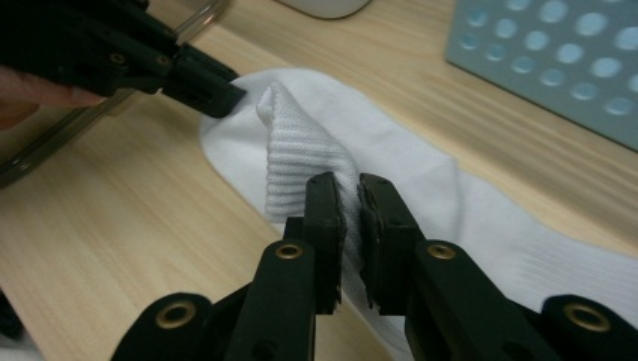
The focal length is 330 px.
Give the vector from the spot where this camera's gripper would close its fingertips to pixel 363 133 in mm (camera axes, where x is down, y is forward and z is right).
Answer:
(-32, 63, 15)

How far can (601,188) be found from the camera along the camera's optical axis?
156 mm

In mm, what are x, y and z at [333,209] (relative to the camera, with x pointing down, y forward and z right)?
(7, 81, 4)

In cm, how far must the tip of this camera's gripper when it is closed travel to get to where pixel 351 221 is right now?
1.6

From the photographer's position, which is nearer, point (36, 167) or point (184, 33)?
point (36, 167)

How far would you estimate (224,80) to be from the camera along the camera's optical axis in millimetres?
183

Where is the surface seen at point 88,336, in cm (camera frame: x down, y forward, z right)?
(7.4, 15.5, -11.0)

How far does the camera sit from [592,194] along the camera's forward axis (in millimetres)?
155

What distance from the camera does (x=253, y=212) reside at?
17.3 centimetres

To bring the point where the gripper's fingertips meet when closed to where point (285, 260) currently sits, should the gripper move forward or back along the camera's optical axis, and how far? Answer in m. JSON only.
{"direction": "back", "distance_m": 0.046}

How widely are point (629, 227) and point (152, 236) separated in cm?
23.1

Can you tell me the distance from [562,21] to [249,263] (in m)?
0.177

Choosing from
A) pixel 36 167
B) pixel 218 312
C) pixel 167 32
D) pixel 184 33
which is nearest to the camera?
pixel 218 312

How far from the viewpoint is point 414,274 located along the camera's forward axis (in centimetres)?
7.1

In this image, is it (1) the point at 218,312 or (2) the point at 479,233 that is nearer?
(1) the point at 218,312

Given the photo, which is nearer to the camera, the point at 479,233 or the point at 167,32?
the point at 479,233

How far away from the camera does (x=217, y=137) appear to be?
190mm

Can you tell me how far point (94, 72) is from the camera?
0.467 feet

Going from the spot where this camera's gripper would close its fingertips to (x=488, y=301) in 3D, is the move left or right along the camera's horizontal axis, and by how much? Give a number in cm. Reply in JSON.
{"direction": "right", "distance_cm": 2.0}

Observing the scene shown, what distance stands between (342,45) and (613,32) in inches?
5.48

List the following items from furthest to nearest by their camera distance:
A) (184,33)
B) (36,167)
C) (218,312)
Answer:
1. (184,33)
2. (36,167)
3. (218,312)

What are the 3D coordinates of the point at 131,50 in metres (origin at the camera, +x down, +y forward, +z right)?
(-0.056, 0.141, -0.081)

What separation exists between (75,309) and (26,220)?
6.9 cm

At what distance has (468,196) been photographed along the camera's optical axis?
14.9cm

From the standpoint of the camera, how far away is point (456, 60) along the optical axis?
19.4 centimetres

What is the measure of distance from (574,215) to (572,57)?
7.2cm

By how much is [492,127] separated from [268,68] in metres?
0.143
